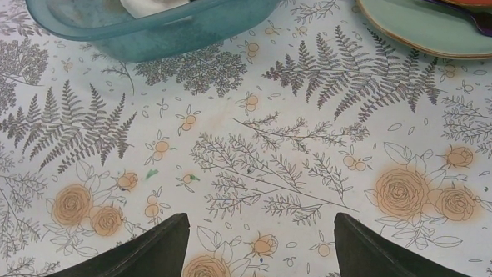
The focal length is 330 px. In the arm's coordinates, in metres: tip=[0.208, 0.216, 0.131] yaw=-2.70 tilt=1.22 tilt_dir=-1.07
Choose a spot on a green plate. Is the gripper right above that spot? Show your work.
Green plate: at (426, 26)
Going straight down, the gripper lands at: (286, 253)
Error right in the image ≈ 0.131 m
Error up in the image ≈ 0.196 m
Image right, in the arm's axes = (cos(yaw), sin(yaw)) = (cos(-2.70), sin(-2.70)) = (-0.904, -0.427)
Image up, in the arm's axes = (-sin(yaw), cos(yaw)) = (0.427, -0.904)
Move = error right × image right + error up × image up = 0.131 × (-0.904, -0.427) + 0.196 × (0.427, -0.904) = (-0.035, -0.233) m
Target = tip + move = (0.208, 0.216) + (-0.035, -0.233) = (0.173, -0.017) m
Distance to move = √((-0.035)² + (-0.233)²) = 0.236 m
Lined up (within 0.02 m)? 0.236 ≥ 0.02, so no
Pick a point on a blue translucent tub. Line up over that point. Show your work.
Blue translucent tub: at (78, 8)
Going straight down, the gripper lands at: (286, 253)
Error right in the image ≈ -0.236 m
Error up in the image ≈ 0.280 m
Image right, in the arm's axes = (cos(yaw), sin(yaw)) = (cos(-2.70), sin(-2.70)) = (-0.904, -0.427)
Image up, in the arm's axes = (-sin(yaw), cos(yaw)) = (0.427, -0.904)
Move = error right × image right + error up × image up = -0.236 × (-0.904, -0.427) + 0.280 × (0.427, -0.904) = (0.333, -0.152) m
Target = tip + move = (0.208, 0.216) + (0.333, -0.152) = (0.541, 0.064) m
Distance to move = √(0.333² + (-0.152)²) = 0.366 m
Lined up before the move (within 0.02 m)? 0.366 ≥ 0.02, so no
